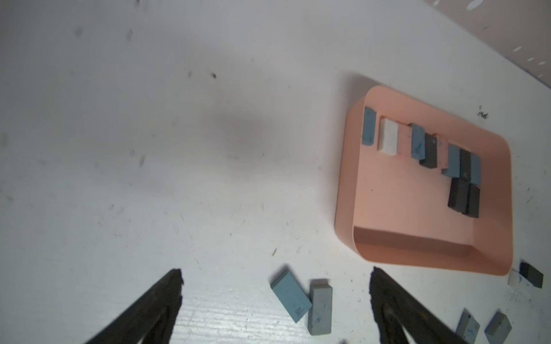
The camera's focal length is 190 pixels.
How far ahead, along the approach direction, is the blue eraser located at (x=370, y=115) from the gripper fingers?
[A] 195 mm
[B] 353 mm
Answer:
[A]
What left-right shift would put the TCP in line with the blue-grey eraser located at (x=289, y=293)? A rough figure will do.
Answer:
right: 16 mm
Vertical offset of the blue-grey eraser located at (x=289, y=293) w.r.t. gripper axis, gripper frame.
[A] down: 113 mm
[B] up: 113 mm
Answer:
[A]
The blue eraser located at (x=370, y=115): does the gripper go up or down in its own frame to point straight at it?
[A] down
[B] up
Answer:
[B]
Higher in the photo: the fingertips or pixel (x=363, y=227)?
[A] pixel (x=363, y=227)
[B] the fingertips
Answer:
[A]
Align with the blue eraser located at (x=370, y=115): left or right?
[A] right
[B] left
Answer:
[A]
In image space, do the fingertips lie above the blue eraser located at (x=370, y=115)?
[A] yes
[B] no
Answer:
[B]
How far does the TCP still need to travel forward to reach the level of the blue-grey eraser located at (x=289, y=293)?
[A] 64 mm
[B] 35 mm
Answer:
[A]
